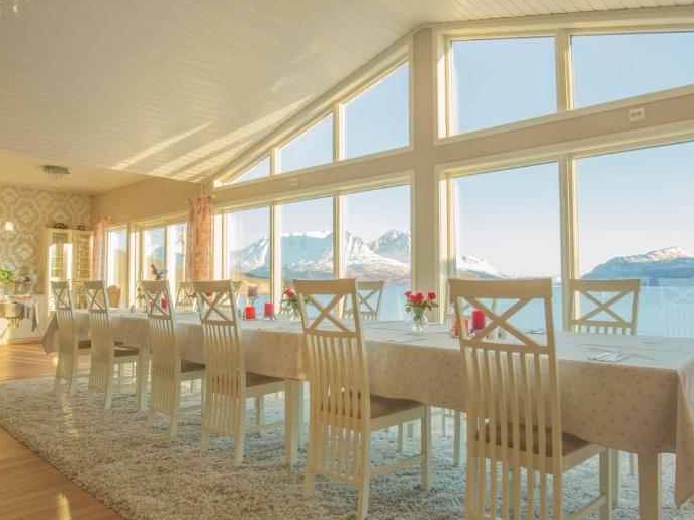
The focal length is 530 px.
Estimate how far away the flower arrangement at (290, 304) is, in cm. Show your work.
Edge pixels: (287, 287), (293, 320)
Real size ≈ 24.8 cm
Apparent size = √((293 − 287)² + (320 − 287)²) = 34 px
Depth = focal length × real size ÷ apparent size = 530 × 24.8 ÷ 34 = 386.6 cm
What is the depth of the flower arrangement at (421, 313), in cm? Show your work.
Edge pixels: (421, 291), (421, 333)
Real size ≈ 23.8 cm
Apparent size = 333 − 291 = 42 px
Depth = focal length × real size ÷ apparent size = 530 × 23.8 ÷ 42 = 300.3 cm
